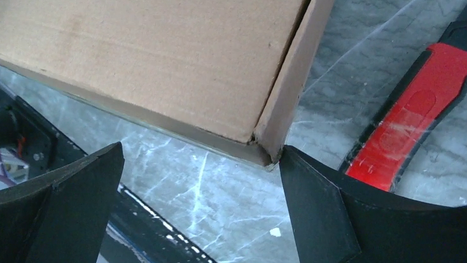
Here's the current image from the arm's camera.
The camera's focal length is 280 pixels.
In the left-right direction, how far is the red handle at (414, 129) from the fingers (cm)? Not visible? Then just say not visible.
13.4 cm to the right

